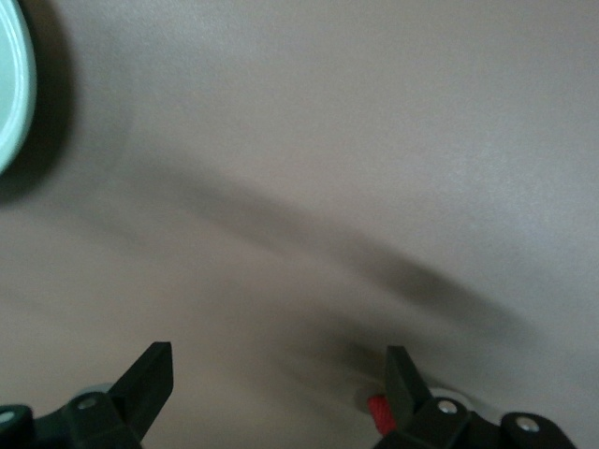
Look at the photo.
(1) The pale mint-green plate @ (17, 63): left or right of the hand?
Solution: Left
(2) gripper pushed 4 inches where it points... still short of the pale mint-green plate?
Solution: Nope
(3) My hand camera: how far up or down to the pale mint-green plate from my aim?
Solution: Up 6.2 inches
